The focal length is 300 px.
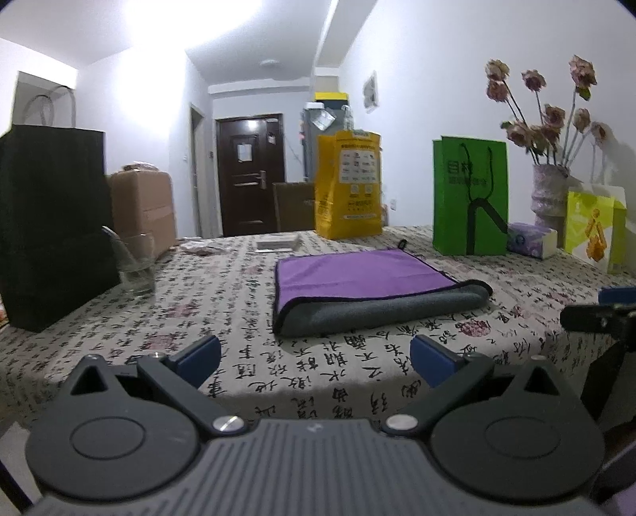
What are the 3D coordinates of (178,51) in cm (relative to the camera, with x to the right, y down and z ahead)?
(-158.7, -245.9, 250.2)

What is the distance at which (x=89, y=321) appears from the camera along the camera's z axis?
352mm

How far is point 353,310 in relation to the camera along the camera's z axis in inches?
13.29

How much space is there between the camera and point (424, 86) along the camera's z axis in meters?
1.468

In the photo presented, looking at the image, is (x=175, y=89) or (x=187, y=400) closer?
(x=187, y=400)

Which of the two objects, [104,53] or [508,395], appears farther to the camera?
[104,53]

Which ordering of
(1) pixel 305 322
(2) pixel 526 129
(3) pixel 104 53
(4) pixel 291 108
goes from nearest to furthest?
1. (1) pixel 305 322
2. (2) pixel 526 129
3. (3) pixel 104 53
4. (4) pixel 291 108

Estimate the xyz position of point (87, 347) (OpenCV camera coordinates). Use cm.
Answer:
(-29.0, 10.5, 28.3)

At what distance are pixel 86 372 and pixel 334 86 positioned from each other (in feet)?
14.084

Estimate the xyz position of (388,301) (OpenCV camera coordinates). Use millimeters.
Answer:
(89, 45, 356)

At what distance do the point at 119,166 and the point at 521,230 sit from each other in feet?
11.046

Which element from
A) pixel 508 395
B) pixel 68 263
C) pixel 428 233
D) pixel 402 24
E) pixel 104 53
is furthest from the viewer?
pixel 104 53

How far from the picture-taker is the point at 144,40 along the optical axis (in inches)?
84.41

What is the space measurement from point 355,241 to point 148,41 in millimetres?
3414

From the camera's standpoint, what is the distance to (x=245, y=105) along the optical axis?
4.457 metres

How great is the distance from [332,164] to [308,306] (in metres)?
0.587

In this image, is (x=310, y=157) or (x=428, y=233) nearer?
(x=428, y=233)

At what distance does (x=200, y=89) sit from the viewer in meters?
3.649

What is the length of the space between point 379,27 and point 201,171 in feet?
10.512

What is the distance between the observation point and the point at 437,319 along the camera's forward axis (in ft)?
1.124

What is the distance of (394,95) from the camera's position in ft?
6.292

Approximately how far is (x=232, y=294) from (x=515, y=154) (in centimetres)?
110.3

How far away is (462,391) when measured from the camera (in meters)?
0.068
